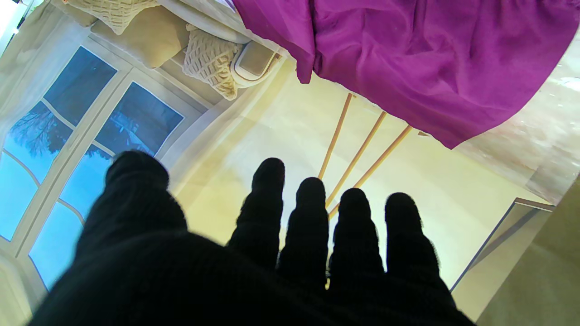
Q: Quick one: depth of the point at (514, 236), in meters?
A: 0.451 m
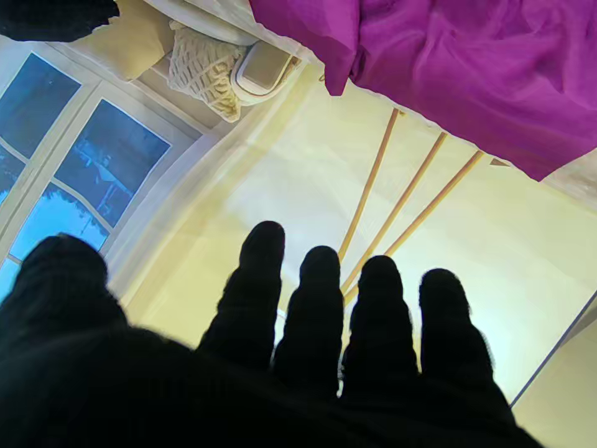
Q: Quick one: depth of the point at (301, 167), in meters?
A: 0.692 m
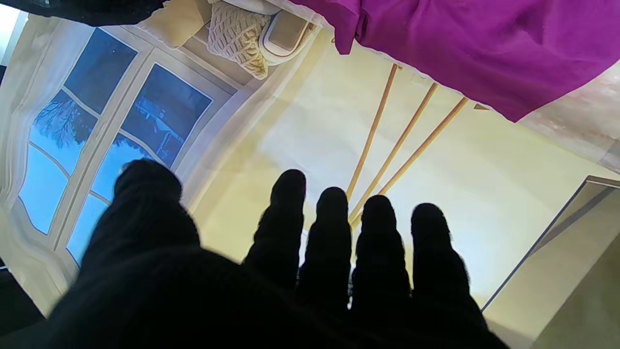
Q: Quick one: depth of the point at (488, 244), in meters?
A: 0.496 m
